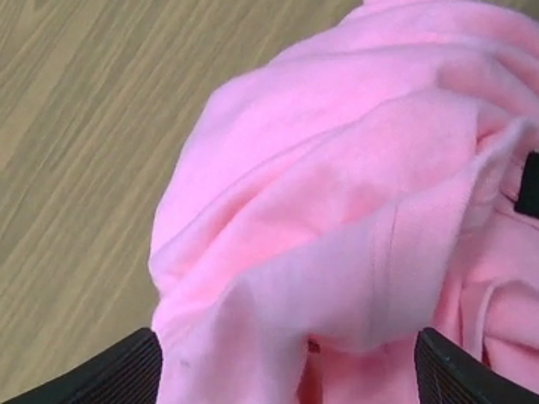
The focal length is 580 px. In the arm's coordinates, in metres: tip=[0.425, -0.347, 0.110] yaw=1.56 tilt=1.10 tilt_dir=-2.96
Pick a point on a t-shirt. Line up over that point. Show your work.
T-shirt: pixel (425, 200)
Where the gripper would land: (290, 333)
Gap right in the image ~ 0.039 m
Gap up in the image ~ 0.028 m
Image right, in the arm's axes = (cos(yaw), sin(yaw)) = (cos(1.56), sin(1.56)) = (0.011, 1.000)
Image up, in the arm's axes = (-sin(yaw), cos(yaw)) = (-1.000, 0.011)
Move = gap right * image right + gap up * image up = 0.039 * (0.011, 1.000) + 0.028 * (-1.000, 0.011) = (-0.028, 0.039) m
New position = tip + move = (0.425, -0.347) + (-0.028, 0.039) = (0.397, -0.308) m
Length of the move = sqrt((-0.028)**2 + 0.039**2) = 0.048 m
Lined up before the move (within 0.02 m)? 0.048 >= 0.02, so no
